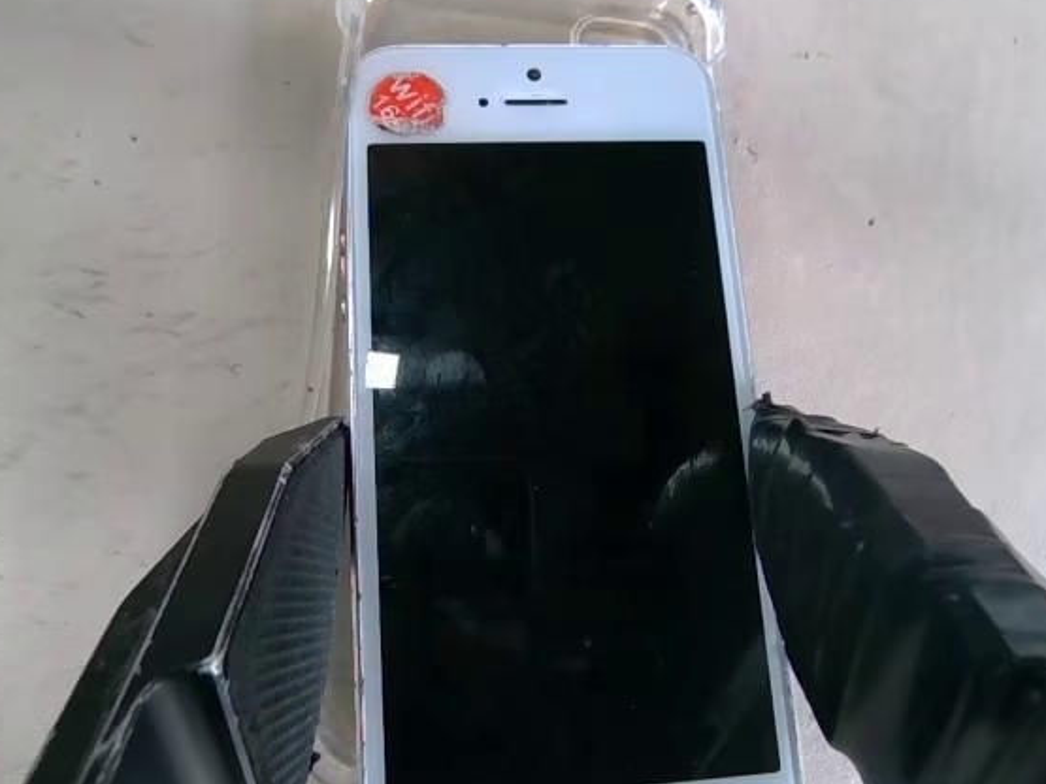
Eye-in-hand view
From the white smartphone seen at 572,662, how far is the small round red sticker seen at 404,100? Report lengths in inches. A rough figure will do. approx. 3 in
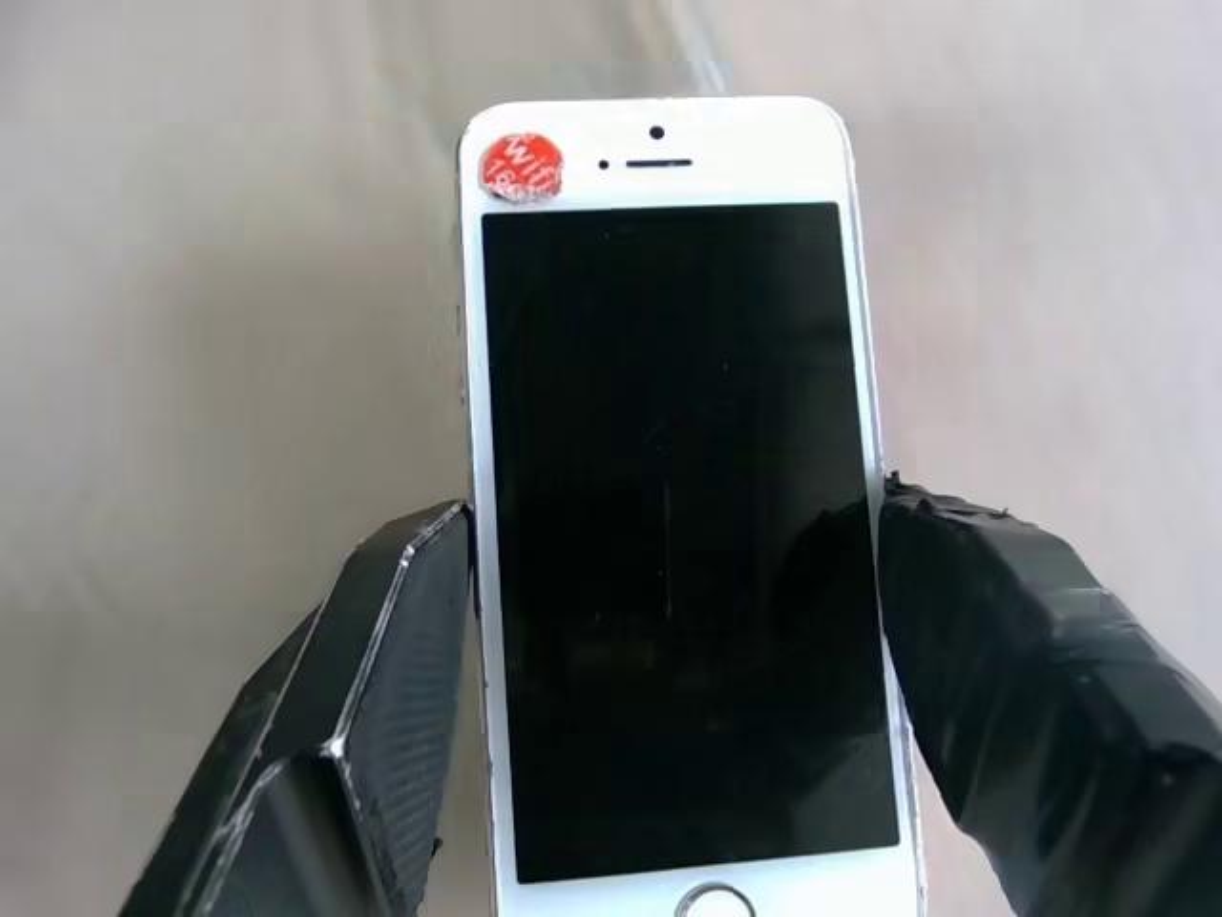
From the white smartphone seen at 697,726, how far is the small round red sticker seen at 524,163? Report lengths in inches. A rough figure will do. approx. 3 in
